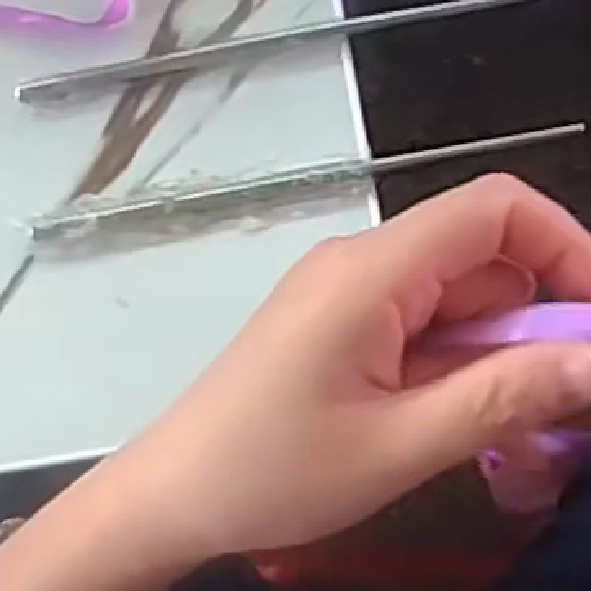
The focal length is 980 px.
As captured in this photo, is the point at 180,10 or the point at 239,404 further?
the point at 180,10

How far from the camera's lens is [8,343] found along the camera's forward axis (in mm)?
330

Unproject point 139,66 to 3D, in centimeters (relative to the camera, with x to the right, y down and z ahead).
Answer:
(-5.4, -7.9, 34.5)

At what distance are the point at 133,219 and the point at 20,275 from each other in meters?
0.044

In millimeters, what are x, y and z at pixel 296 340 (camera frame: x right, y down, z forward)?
(0, 10, 223)

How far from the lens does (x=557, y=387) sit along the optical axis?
21.5 centimetres

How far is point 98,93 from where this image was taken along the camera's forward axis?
0.342m

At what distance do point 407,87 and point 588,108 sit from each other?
0.630 ft

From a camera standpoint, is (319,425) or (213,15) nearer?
(319,425)

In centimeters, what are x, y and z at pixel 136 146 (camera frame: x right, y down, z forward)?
(-5.5, -5.1, 34.0)

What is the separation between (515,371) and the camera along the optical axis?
0.216 meters

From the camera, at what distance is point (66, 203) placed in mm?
335

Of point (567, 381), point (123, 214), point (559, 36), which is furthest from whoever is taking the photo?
point (559, 36)

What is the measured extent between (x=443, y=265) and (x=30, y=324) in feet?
0.538

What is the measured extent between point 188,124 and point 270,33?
1.65 inches

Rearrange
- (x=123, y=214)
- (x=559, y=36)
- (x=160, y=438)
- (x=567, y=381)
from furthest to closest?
(x=559, y=36) > (x=123, y=214) > (x=160, y=438) > (x=567, y=381)

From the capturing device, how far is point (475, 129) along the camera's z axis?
3.551ft

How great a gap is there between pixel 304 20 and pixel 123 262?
103mm

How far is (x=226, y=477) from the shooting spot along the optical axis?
227 millimetres

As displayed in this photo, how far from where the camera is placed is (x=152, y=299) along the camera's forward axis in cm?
33.2

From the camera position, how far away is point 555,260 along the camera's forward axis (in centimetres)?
22.9

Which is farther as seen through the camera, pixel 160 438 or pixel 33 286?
pixel 33 286
